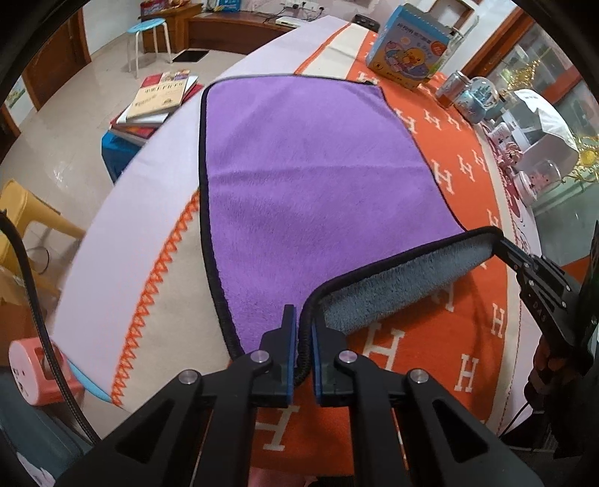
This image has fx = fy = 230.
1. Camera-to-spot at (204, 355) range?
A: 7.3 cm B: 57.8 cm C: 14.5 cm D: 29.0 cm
C
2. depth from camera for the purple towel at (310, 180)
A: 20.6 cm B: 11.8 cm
A
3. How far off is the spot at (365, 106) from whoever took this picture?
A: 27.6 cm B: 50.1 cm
A
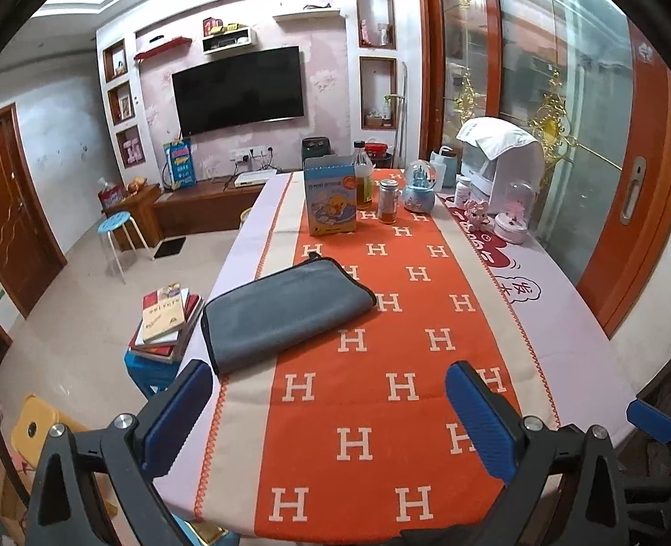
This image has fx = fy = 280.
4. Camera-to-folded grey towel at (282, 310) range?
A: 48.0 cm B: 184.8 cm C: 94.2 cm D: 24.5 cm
A
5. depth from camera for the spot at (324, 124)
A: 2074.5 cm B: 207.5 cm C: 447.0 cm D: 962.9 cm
B
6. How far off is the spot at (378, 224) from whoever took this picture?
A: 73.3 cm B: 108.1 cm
A
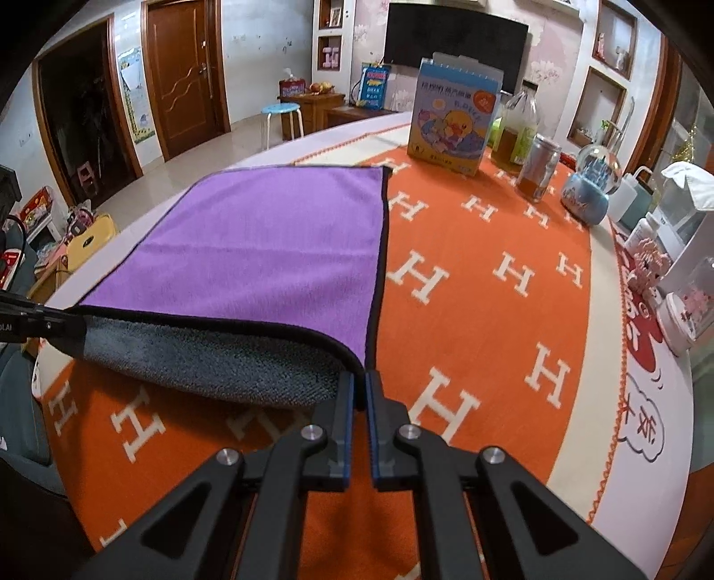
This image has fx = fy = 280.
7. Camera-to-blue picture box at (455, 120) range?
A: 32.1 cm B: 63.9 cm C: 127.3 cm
A
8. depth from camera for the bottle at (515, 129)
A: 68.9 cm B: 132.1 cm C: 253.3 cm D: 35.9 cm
D
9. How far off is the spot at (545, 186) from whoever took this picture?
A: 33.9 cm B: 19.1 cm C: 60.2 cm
A
